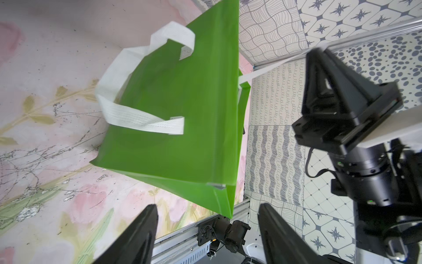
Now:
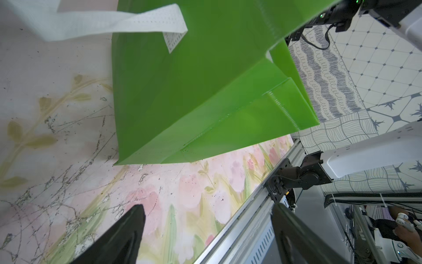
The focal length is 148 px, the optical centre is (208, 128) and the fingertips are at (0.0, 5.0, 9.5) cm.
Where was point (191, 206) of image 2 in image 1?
[127, 216]
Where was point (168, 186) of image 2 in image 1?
[118, 192]
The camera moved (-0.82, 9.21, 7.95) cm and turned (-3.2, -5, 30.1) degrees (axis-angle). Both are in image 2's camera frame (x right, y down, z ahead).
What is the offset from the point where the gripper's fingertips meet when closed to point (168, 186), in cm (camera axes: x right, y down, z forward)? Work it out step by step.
Same point in image 1: (118, 192)
Lens distortion: small
With the camera's turn undone = (118, 192) rotated by (3.2, 5, -30.1) degrees = (175, 211)
Shift in y = 211 − 186 = 25 px
Pixels from centre = 211 − 128 = 83 px
Depth = (focal length × move down − pixels from centre × move ahead) / shift = (148 × 9.21 − 83 × 7.95) / 25 = (1363.08 − 659.85) / 25 = 703.23 / 25 = 28.1 cm
Right of the camera ≈ -7.6 cm
Down from the camera ≈ 10.2 cm
From the fingertips = (right, down, depth) − fingertips = (-7.6, 10.2, 28.1) − (0.0, 5.0, 9.5) = (-7.6, 5.2, 18.6) cm
Would closing now pinch that exact spot? no
